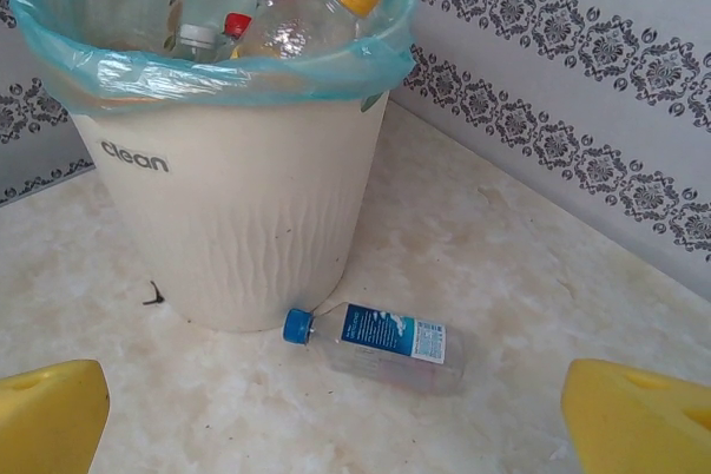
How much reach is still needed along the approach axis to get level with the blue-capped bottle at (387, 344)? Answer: Still 23.9 centimetres.
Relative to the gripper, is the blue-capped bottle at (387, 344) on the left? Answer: nope
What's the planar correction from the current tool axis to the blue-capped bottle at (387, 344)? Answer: Move the gripper 4.6 centimetres to the right and 20.7 centimetres down.
